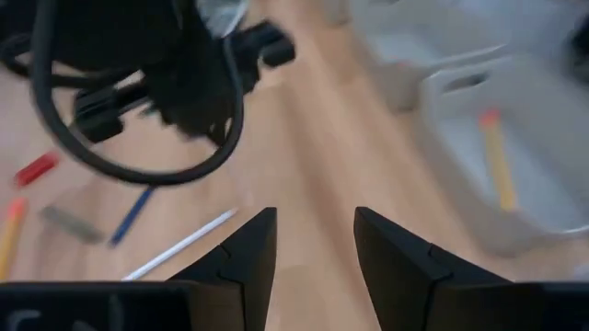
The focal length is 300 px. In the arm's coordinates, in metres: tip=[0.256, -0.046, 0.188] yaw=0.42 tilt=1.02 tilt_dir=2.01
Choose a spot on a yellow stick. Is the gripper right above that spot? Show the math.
Yellow stick: at (490, 119)
Where the gripper would land: (312, 324)
Gap right in the image ≈ 0.243 m
Gap up in the image ≈ 0.238 m
Image right, in the arm's axes = (cos(yaw), sin(yaw)) = (cos(0.42), sin(0.42)) = (0.913, 0.408)
Image up, in the arm's axes = (-sin(yaw), cos(yaw)) = (-0.408, 0.913)
Move = gap right * image right + gap up * image up = 0.243 * (0.913, 0.408) + 0.238 * (-0.408, 0.913) = (0.125, 0.316) m
Target = tip + move = (0.256, -0.046) + (0.125, 0.316) = (0.381, 0.270) m
Length of the move = sqrt(0.125^2 + 0.316^2) = 0.340 m
Lined up (within 0.02 m)? 0.340 >= 0.02, so no
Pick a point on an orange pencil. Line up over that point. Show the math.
Orange pencil: at (17, 208)
Where the gripper would land: (312, 324)
Gap right in the image ≈ -0.336 m
Gap up in the image ≈ 0.121 m
Image right, in the arm's axes = (cos(yaw), sin(yaw)) = (cos(0.42), sin(0.42)) = (0.913, 0.408)
Image up, in the arm's axes = (-sin(yaw), cos(yaw)) = (-0.408, 0.913)
Move = gap right * image right + gap up * image up = -0.336 * (0.913, 0.408) + 0.121 * (-0.408, 0.913) = (-0.356, -0.027) m
Target = tip + move = (0.256, -0.046) + (-0.356, -0.027) = (-0.100, -0.073) m
Length of the move = sqrt((-0.356)^2 + (-0.027)^2) = 0.357 m
Lined up before the move (within 0.02 m)? 0.357 >= 0.02, so no
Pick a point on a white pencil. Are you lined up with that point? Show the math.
White pencil: at (152, 265)
Where the gripper would land: (312, 324)
Gap right in the image ≈ -0.159 m
Gap up in the image ≈ 0.053 m
Image right, in the arm's axes = (cos(yaw), sin(yaw)) = (cos(0.42), sin(0.42)) = (0.913, 0.408)
Image up, in the arm's axes = (-sin(yaw), cos(yaw)) = (-0.408, 0.913)
Move = gap right * image right + gap up * image up = -0.159 * (0.913, 0.408) + 0.053 * (-0.408, 0.913) = (-0.167, -0.016) m
Target = tip + move = (0.256, -0.046) + (-0.167, -0.016) = (0.089, -0.062) m
Length of the move = sqrt((-0.167)^2 + (-0.016)^2) = 0.168 m
Lined up (within 0.02 m)? 0.168 >= 0.02, so no
